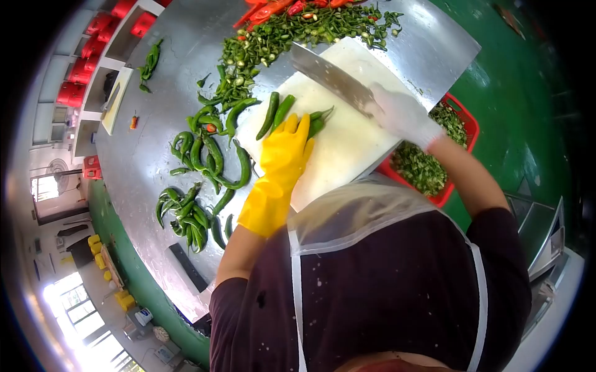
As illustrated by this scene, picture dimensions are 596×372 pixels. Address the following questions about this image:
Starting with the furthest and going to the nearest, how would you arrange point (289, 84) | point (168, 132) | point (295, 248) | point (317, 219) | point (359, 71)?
1. point (168, 132)
2. point (289, 84)
3. point (359, 71)
4. point (317, 219)
5. point (295, 248)

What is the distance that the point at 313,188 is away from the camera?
0.47 m

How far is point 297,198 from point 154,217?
69.0 cm

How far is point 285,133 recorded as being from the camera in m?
0.38

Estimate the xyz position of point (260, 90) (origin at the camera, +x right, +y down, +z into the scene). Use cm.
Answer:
(-12.2, -29.7, 48.1)

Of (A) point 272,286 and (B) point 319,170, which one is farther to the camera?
(B) point 319,170

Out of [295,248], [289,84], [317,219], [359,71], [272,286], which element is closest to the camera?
[272,286]

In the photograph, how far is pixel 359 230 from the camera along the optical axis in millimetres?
203

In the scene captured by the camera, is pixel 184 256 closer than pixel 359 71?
No

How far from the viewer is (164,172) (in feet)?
1.99

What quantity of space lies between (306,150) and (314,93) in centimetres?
16.7

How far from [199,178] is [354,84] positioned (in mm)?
534

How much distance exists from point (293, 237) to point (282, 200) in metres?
0.14

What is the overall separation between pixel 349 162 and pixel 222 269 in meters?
0.36

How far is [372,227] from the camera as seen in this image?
0.630ft

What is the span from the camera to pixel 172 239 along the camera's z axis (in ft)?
2.11

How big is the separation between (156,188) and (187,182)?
214 mm

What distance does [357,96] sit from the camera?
12.72 inches

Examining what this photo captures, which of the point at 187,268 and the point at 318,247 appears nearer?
the point at 318,247

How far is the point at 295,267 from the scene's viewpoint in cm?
20.4

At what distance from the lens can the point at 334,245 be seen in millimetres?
209

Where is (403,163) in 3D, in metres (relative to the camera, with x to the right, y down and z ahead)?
(0.502, -0.153, 0.854)

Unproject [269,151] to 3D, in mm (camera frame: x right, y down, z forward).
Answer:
(-70, -88, 387)
